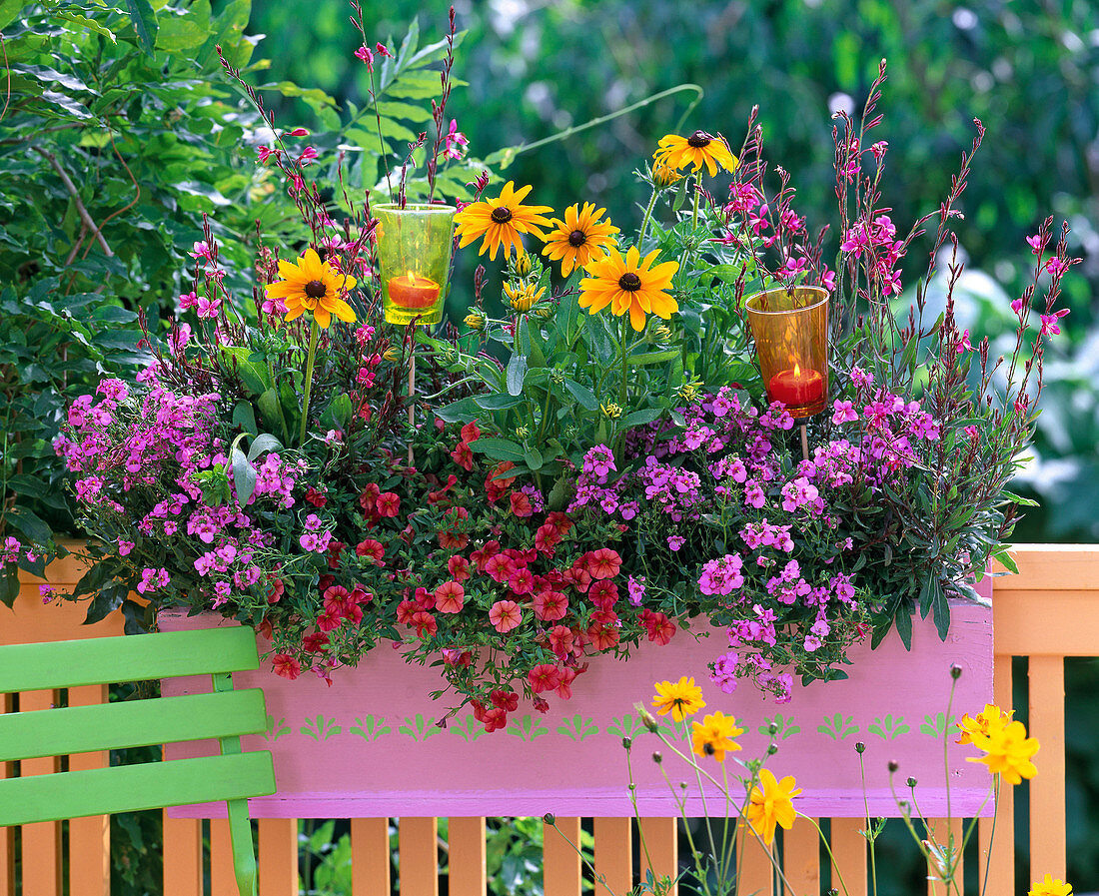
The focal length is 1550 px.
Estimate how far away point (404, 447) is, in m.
1.60
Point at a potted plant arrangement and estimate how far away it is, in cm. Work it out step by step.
Position in the image: (564, 447)
Edges: (11, 538), (1034, 416)
Size in the image = √((1034 − 11)² + (538 − 416)²) = 1030 px
Real size ≈ 101.8 cm
Distance from the camera = focal length × real size / size in the image = 1550 × 101.8 / 1030 = 153.2 cm
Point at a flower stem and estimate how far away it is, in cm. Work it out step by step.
Position in the image: (308, 381)
Edges: (300, 447), (316, 318)
Size in the image = √((316 − 300)² + (447 − 318)²) = 130 px
Real size ≈ 12.3 cm
Distance from the camera = focal length × real size / size in the image = 1550 × 12.3 / 130 = 146.7 cm
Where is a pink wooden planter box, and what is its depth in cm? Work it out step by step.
Position in the image: (582, 738)
Edges: (180, 751), (991, 698)
Size in the image = √((991 − 180)² + (751 − 698)²) = 813 px
Real size ≈ 83.2 cm
Distance from the camera = focal length × real size / size in the image = 1550 × 83.2 / 813 = 158.6 cm
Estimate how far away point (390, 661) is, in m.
1.59
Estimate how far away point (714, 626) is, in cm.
155.5
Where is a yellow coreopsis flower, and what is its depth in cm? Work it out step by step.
Position in the image: (629, 286)
Edges: (580, 283), (669, 288)
Size in the image = √((669 − 580)² + (288 − 283)²) = 89 px
Real size ≈ 8.0 cm
Distance from the camera = focal length × real size / size in the image = 1550 × 8.0 / 89 = 139.3 cm
